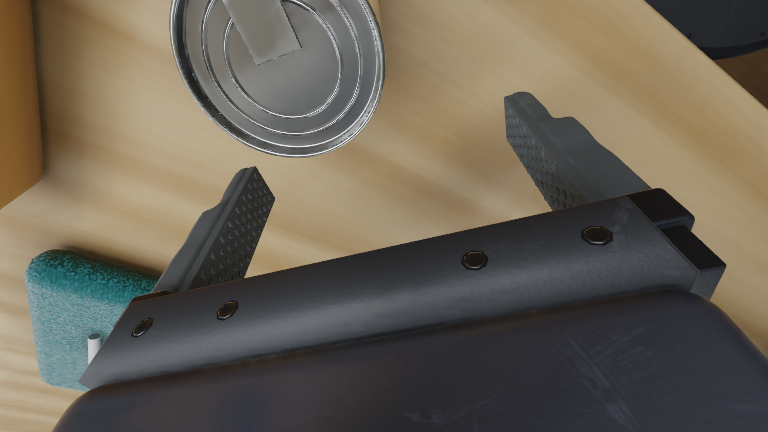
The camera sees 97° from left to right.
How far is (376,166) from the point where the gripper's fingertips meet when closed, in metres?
0.076

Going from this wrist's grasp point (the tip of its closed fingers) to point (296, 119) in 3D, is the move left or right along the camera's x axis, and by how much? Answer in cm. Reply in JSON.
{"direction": "left", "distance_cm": 2.5}

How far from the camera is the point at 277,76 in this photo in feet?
0.326

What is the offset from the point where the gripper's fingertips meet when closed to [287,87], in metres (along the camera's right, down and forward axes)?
(-0.026, -0.010, -0.052)

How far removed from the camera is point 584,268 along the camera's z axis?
5.4 centimetres

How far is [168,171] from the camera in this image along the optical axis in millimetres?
229

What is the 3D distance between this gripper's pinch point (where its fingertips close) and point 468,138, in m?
0.088

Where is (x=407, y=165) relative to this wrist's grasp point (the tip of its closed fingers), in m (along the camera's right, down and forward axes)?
(0.018, -0.005, 0.076)

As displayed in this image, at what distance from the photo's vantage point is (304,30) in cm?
9.2

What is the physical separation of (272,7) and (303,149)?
0.133 feet

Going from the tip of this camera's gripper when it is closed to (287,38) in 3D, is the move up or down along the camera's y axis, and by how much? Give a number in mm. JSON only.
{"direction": "up", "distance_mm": 19}

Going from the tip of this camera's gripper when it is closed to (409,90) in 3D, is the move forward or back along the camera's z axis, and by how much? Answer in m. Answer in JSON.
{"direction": "forward", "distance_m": 0.045}

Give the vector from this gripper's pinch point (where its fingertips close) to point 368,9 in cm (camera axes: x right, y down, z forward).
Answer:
(-0.1, -2.3, -6.8)

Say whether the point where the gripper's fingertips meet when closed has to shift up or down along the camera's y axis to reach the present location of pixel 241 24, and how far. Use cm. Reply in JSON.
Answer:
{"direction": "up", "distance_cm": 2.1}

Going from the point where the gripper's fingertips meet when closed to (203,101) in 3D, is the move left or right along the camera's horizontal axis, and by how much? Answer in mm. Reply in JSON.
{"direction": "left", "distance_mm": 51}

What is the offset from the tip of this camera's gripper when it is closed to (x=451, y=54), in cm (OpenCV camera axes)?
(3.9, -5.9, 3.3)

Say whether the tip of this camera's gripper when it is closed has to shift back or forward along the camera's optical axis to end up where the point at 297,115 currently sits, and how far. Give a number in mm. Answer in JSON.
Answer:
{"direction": "back", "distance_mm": 47}

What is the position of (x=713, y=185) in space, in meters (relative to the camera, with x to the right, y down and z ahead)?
(0.235, -0.022, 0.244)

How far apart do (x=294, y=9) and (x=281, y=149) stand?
41 millimetres

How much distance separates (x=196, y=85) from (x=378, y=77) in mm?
53
